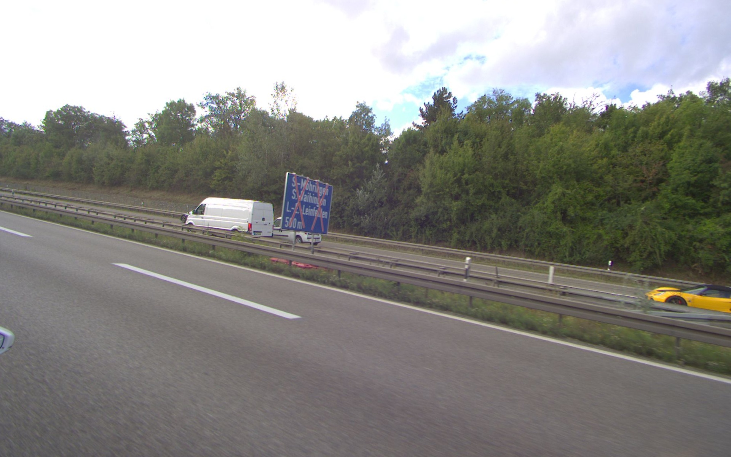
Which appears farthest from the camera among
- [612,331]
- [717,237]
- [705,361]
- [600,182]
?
[600,182]

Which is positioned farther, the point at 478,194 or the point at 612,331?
the point at 478,194

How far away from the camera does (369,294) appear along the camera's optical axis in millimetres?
10115

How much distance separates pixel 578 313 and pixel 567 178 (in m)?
25.1

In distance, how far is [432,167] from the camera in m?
33.0

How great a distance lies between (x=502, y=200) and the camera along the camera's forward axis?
28.9 meters

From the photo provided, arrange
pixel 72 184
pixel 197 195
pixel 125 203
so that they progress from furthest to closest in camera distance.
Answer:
pixel 72 184
pixel 125 203
pixel 197 195

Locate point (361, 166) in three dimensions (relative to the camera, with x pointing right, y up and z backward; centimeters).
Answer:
(-54, 682, -3679)

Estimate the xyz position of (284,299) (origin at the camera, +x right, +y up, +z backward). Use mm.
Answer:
(-1707, -1198, -7750)

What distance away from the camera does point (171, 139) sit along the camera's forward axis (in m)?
61.3

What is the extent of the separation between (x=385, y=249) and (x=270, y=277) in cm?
1920

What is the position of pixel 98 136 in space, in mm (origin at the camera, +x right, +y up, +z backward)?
(-52080, 18922, -72686)

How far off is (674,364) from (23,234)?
18.5m

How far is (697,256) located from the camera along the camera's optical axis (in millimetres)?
23841

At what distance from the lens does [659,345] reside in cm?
729

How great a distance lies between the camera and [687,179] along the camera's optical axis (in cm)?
2526

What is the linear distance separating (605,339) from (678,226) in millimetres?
22617

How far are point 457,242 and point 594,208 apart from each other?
34.2ft

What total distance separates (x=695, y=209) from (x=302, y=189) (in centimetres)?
2746

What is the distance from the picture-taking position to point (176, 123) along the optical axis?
6130 centimetres

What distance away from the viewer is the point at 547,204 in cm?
2864

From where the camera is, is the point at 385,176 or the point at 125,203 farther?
the point at 125,203

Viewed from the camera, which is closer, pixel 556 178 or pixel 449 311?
pixel 449 311
